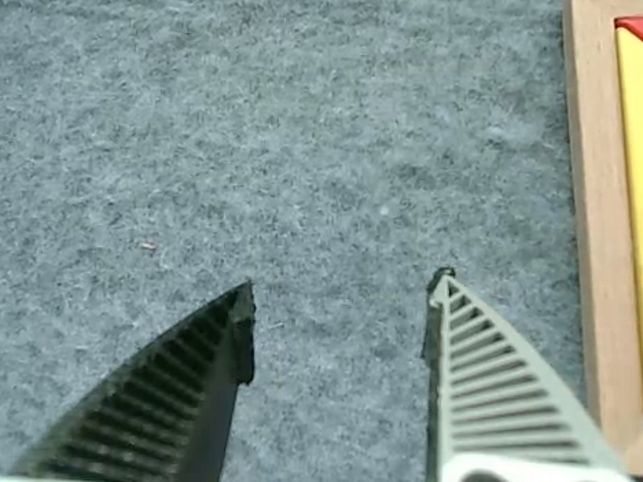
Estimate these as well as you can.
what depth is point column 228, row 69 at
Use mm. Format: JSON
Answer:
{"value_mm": 185}
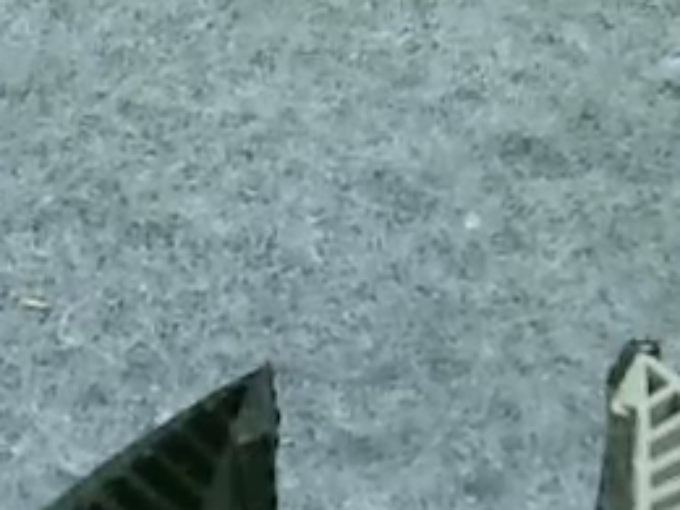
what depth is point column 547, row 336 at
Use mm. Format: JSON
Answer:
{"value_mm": 169}
